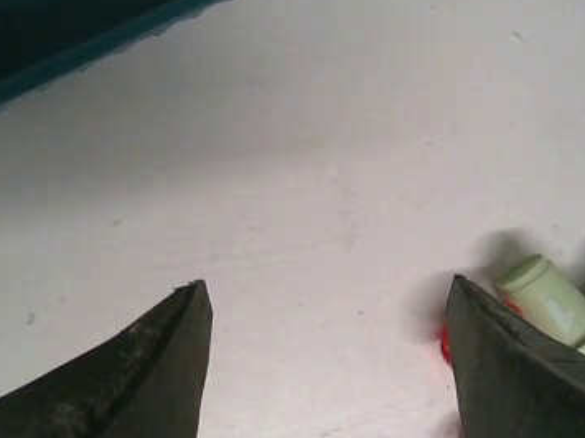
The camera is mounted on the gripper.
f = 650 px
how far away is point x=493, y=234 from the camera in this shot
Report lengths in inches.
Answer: 11.4 inches
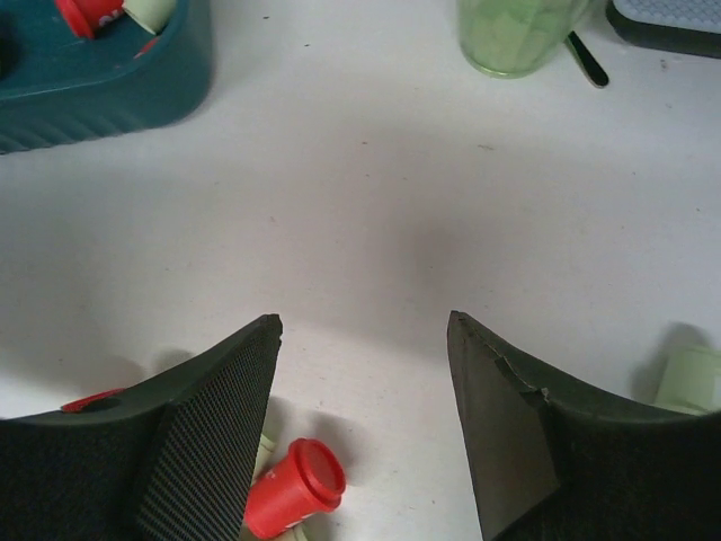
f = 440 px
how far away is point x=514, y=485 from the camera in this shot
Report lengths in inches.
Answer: 3.3 inches
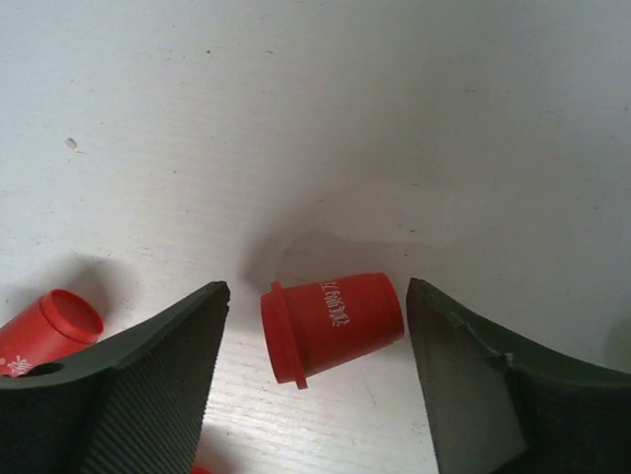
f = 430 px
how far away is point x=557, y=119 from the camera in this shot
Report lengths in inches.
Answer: 5.8 inches
